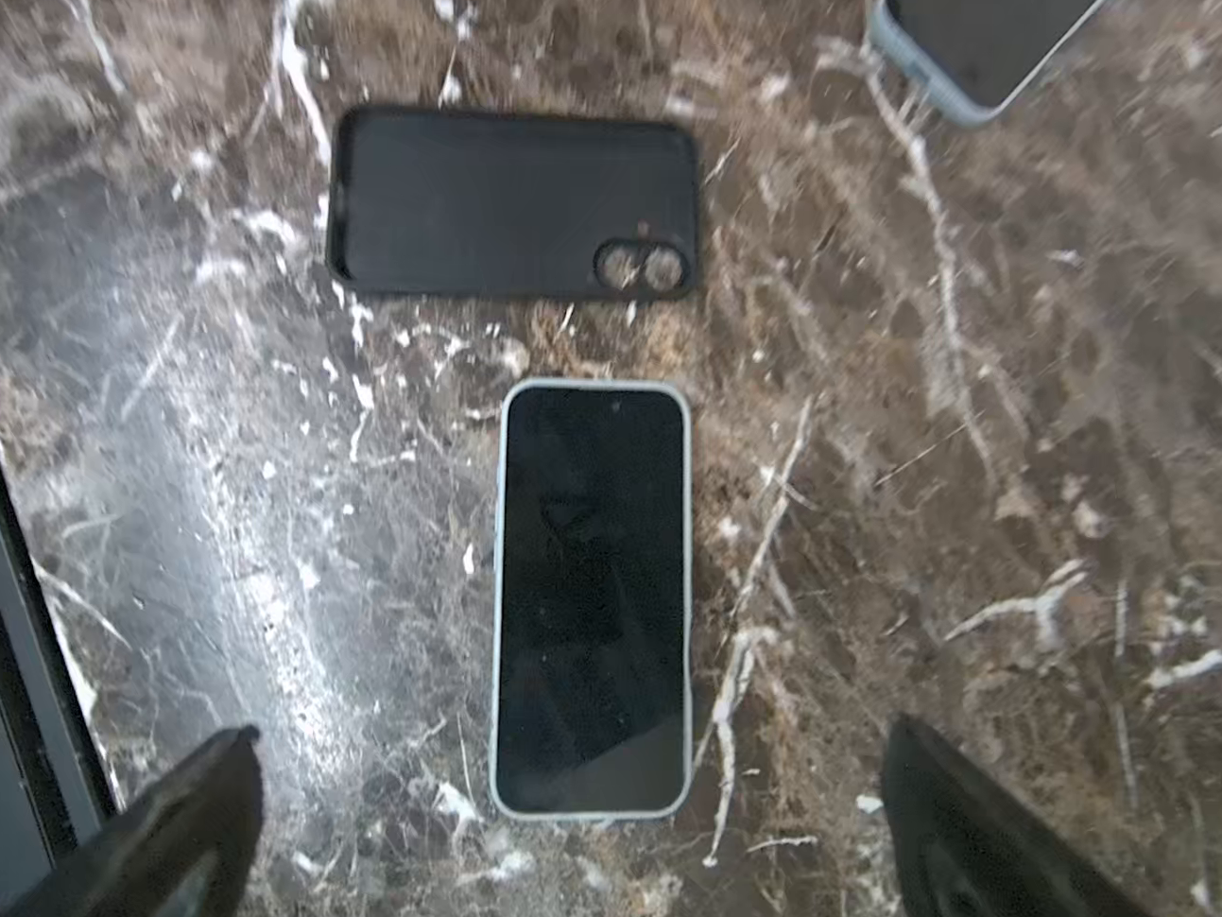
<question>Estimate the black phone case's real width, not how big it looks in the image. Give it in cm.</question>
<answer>7.3 centimetres</answer>
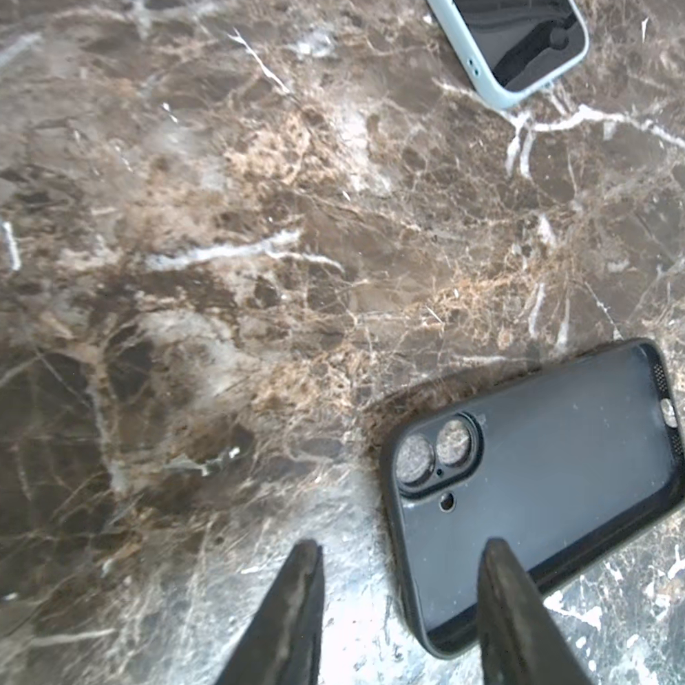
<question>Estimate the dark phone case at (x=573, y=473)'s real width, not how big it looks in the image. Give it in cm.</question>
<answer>7.6 centimetres</answer>
